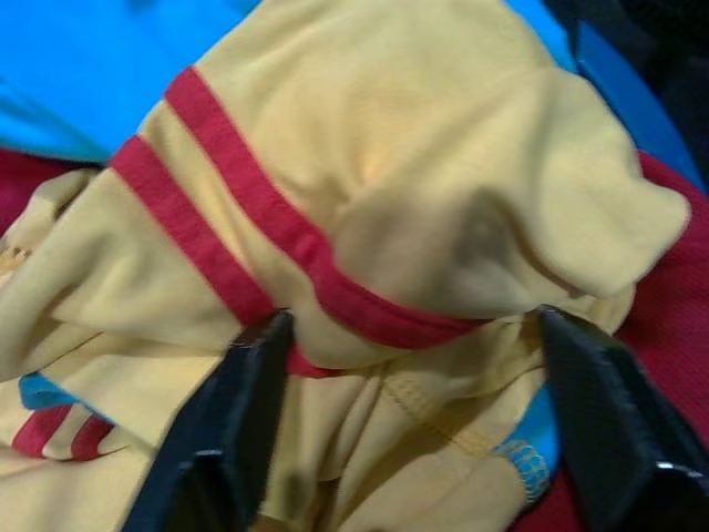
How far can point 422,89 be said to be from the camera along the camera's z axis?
0.098 meters

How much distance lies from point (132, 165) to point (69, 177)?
1.96 inches

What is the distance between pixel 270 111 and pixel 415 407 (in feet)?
0.255

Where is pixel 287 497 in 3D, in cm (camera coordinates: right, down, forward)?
(-1.8, 5.7, 11.3)

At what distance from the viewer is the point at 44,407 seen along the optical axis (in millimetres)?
119

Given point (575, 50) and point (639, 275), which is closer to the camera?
point (639, 275)

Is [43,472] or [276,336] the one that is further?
[43,472]

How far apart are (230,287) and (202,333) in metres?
0.014

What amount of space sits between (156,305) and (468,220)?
2.86 inches

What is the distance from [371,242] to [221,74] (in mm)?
56

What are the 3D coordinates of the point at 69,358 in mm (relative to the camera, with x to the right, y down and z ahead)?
(-71, 22, 111)

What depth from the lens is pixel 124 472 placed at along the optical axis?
0.117 metres

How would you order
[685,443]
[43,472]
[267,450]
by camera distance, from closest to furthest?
[685,443], [267,450], [43,472]

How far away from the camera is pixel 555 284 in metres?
0.099

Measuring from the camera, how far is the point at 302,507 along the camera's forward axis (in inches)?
4.46

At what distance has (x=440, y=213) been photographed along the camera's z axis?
0.280 ft

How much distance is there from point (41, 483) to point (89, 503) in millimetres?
19

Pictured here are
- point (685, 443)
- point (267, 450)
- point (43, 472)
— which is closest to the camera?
point (685, 443)

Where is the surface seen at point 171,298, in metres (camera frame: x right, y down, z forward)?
(-0.044, 0.007, 0.106)

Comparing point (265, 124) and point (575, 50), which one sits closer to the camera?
point (265, 124)

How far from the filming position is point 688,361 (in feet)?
0.368

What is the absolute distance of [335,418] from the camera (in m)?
0.110

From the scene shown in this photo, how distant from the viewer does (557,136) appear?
9.4cm
